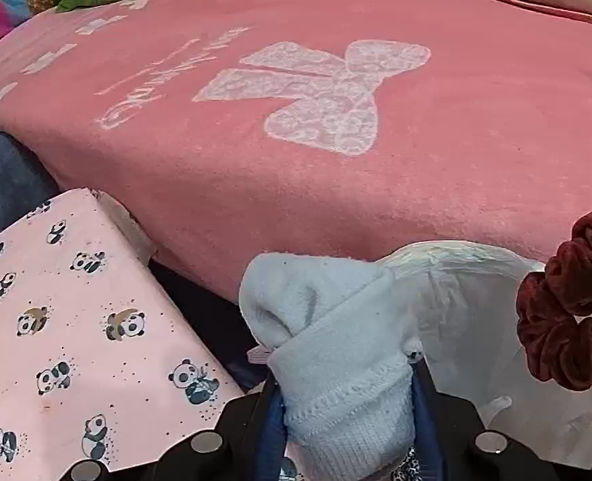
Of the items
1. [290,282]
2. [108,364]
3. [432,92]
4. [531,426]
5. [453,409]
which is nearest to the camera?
[453,409]

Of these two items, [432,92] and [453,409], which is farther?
[432,92]

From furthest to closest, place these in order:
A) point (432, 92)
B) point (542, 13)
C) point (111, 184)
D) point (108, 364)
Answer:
1. point (542, 13)
2. point (111, 184)
3. point (432, 92)
4. point (108, 364)

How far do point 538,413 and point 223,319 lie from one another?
39.1 cm

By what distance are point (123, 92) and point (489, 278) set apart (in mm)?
457

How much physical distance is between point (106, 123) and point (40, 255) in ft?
0.54

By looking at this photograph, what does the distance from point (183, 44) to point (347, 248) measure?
16.77 inches

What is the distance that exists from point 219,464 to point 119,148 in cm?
41.4

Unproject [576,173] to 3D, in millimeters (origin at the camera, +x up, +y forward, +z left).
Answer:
(65, 315, -255)

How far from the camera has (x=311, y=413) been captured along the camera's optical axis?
0.10 meters

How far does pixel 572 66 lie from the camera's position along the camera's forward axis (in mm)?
452

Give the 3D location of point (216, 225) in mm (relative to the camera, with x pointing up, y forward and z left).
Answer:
(15, 419, 81)

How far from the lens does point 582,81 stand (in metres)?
0.42

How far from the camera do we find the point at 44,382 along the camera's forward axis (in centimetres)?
26.4

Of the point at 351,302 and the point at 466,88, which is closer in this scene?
the point at 351,302

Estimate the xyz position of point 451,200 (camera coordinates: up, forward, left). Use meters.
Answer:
(0.031, 0.302, -0.119)

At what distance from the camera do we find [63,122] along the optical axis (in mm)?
464

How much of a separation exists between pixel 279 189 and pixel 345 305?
259 mm

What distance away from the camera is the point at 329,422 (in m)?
0.10

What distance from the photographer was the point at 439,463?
6.9 centimetres

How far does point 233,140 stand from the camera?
1.213ft

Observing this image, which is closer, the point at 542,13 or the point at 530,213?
the point at 530,213

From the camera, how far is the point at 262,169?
0.35m
